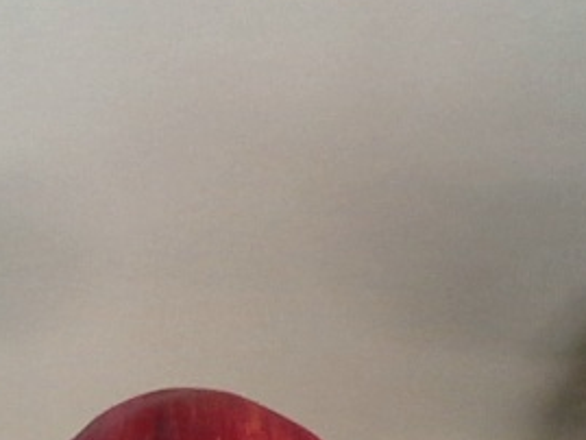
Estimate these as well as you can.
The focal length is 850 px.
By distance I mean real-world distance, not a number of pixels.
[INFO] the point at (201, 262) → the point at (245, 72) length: 0.08m.
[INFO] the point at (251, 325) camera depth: 0.35m.
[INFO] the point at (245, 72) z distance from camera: 0.31m.
